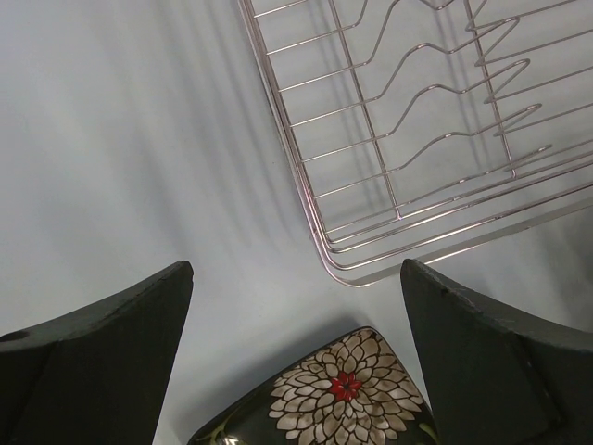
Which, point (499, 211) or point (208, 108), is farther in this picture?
point (499, 211)

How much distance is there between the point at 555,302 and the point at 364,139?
247 millimetres

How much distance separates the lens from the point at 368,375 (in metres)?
0.324

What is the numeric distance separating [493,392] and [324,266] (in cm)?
24.6

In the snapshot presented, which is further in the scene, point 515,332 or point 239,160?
point 239,160

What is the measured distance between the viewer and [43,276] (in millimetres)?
298

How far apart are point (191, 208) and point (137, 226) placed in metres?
0.047

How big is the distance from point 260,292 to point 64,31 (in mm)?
264

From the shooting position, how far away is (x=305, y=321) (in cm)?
32.6

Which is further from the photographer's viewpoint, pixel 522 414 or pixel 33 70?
pixel 33 70

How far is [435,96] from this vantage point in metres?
0.321

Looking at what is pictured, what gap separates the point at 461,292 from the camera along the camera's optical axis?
0.340 ft

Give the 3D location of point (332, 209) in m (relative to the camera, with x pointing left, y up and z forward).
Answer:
(-0.029, 0.014, 0.320)

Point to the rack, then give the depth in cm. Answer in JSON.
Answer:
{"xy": [435, 139], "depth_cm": 32.3}

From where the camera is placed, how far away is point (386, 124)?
31.8cm

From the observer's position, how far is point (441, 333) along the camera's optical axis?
0.349 feet

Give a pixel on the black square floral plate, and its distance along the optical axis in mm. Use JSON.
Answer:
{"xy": [343, 394], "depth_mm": 325}

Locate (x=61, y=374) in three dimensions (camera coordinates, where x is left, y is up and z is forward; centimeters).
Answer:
(4.6, -2.9, 6.9)

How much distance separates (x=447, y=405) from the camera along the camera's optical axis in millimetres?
103
